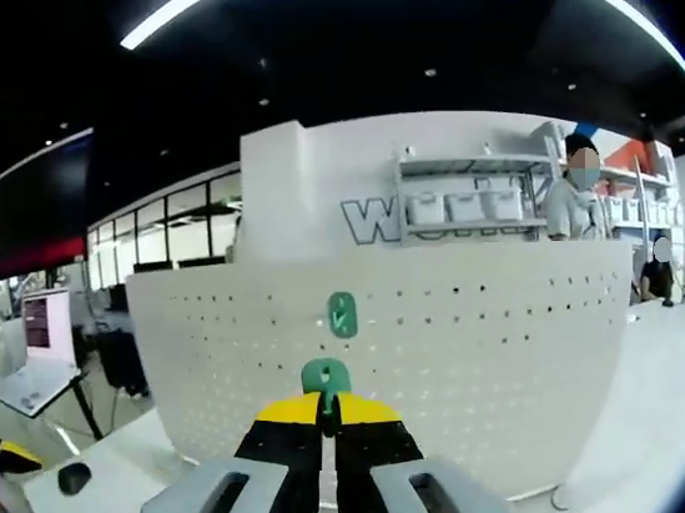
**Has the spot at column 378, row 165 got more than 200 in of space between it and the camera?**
No.

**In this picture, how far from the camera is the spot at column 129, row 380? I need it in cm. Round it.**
Estimated at 172 cm.

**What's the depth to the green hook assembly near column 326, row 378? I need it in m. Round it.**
Estimated at 0.12 m.

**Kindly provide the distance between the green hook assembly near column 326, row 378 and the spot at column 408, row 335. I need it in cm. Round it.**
I'd say 13 cm.

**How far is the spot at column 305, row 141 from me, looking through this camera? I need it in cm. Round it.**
About 272 cm from the camera.

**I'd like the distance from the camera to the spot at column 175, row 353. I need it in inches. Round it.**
Around 12 in.

